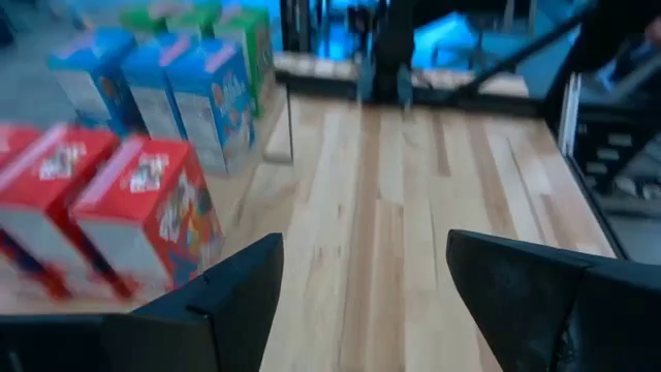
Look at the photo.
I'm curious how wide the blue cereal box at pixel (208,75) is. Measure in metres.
0.075

